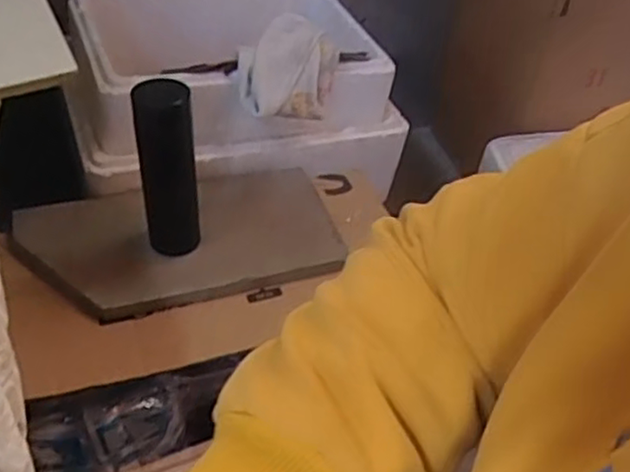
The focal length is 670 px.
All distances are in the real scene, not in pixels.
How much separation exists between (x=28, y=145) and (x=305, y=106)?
14.18 inches

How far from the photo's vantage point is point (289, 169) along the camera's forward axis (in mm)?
959

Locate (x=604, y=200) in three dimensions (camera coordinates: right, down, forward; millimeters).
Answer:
(105, -13, 242)

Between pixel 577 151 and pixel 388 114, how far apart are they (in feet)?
2.525

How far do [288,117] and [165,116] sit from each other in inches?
10.05

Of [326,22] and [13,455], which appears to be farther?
[326,22]

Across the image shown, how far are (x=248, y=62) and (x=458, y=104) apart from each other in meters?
0.729

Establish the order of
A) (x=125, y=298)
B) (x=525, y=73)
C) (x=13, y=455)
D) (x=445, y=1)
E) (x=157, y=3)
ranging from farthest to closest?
1. (x=525, y=73)
2. (x=445, y=1)
3. (x=157, y=3)
4. (x=125, y=298)
5. (x=13, y=455)

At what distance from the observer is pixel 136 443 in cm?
76.6

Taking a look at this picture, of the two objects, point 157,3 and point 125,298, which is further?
point 157,3

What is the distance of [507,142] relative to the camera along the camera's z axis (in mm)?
1139

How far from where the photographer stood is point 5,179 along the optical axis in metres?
0.847

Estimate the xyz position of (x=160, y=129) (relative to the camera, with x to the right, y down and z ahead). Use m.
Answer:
(-0.164, -0.114, 0.711)

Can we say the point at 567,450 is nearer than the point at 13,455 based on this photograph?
Yes

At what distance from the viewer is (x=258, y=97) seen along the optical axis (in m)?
0.878

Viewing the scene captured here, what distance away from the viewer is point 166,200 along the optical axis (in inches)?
30.46

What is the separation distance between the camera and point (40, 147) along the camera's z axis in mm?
849

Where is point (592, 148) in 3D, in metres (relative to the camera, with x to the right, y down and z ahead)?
(0.109, -0.035, 0.264)

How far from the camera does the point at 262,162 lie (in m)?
0.949

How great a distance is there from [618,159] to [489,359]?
108 mm

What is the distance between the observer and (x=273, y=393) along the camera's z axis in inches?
11.30

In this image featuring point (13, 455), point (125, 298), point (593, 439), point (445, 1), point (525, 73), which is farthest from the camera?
point (525, 73)

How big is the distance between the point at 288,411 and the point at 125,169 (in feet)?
2.144
